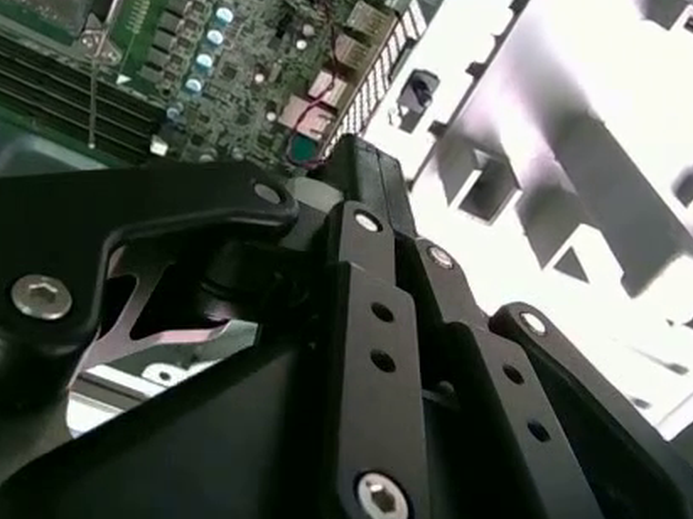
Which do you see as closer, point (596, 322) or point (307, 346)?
point (307, 346)

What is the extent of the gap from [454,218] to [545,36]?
0.12 metres

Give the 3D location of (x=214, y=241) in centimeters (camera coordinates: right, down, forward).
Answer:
(-2.1, -0.3, 10.7)

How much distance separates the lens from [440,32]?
0.607 ft

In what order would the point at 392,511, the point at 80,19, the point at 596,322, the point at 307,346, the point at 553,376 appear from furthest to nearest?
the point at 596,322 > the point at 80,19 > the point at 553,376 > the point at 307,346 > the point at 392,511

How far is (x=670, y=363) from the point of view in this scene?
1.619 feet

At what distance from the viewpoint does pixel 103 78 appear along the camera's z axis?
34.3cm

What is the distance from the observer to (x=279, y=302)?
0.372 feet

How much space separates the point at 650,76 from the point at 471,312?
0.30 metres

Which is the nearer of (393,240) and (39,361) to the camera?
(39,361)

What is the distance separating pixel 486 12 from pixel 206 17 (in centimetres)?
18.8

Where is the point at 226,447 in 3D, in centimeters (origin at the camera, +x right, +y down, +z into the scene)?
(-1.3, 2.0, 7.3)

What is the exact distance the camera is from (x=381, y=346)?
89 mm

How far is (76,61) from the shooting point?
0.34 meters

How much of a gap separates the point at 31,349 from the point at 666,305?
261 millimetres

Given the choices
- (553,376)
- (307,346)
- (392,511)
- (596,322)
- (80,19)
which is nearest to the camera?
(392,511)

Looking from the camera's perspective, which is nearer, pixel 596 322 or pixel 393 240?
pixel 393 240

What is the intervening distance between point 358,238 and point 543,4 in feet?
0.90

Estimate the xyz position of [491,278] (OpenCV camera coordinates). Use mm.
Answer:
(95, 12, 447)

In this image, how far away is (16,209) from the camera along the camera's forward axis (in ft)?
0.27

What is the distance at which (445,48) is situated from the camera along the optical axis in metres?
0.19

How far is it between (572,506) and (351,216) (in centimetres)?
6.2

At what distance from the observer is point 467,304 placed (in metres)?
0.12
